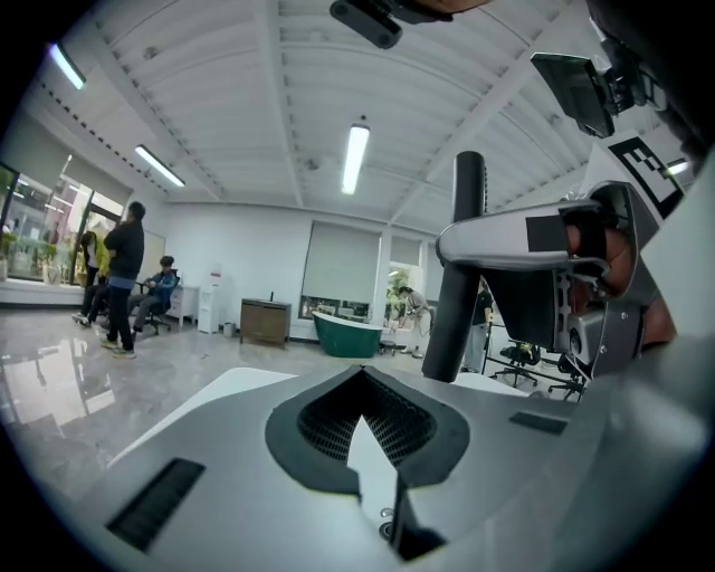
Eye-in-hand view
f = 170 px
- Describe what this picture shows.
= A fisheye view from a gripper shows a bright room with a shiny floor, several people, a cabinet and a tub near the far wall, and a hand holding a device with a black handle on the right.
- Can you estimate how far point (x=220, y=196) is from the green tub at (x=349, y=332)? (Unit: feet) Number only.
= 12.2
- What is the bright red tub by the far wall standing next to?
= The tub by the far wall is dark green, not red, and it stands next to a brown cabinet.
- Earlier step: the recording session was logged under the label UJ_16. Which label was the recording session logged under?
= The recording session was logged under the label UJ_16.
